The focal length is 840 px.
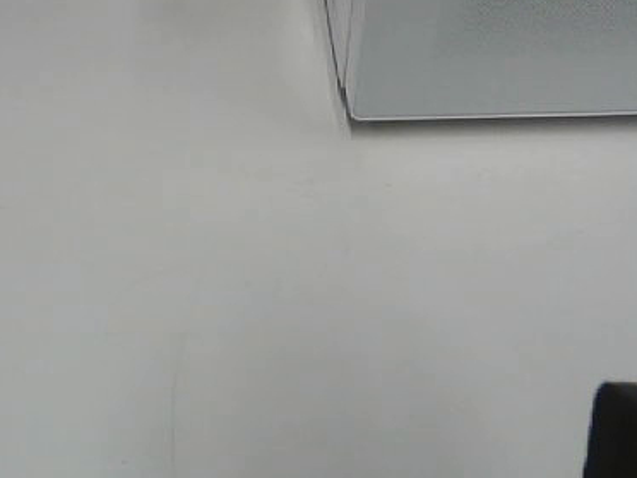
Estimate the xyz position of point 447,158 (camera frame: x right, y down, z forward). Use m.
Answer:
(0.079, -0.050, 0.530)

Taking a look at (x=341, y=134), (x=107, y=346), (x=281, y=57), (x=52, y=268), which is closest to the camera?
(x=107, y=346)

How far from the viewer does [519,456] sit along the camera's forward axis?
1.313ft

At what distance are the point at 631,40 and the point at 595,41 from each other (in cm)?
2.1

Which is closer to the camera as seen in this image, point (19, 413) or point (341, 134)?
point (19, 413)

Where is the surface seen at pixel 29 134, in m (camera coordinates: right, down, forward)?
(-0.184, -0.067, 0.526)

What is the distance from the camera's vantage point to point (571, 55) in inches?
19.86

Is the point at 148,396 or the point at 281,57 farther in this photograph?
the point at 281,57

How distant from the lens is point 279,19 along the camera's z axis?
621mm

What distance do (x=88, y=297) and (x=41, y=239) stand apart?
2.06 inches

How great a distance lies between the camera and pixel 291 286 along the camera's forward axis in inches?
17.99

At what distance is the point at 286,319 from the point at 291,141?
138 millimetres

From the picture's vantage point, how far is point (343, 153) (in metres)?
0.529

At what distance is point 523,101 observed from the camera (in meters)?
0.528

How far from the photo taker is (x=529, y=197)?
1.672ft

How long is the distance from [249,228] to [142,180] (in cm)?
7.6

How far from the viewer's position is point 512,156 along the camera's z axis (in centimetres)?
53.2

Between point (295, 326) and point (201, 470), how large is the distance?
0.302 feet

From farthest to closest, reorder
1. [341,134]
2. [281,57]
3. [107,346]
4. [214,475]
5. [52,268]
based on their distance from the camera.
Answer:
[281,57] → [341,134] → [52,268] → [107,346] → [214,475]

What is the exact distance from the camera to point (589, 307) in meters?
0.459

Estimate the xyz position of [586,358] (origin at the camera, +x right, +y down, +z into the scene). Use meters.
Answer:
(0.132, 0.059, 0.438)

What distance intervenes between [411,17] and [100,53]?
0.236 metres

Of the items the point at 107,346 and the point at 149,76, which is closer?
the point at 107,346
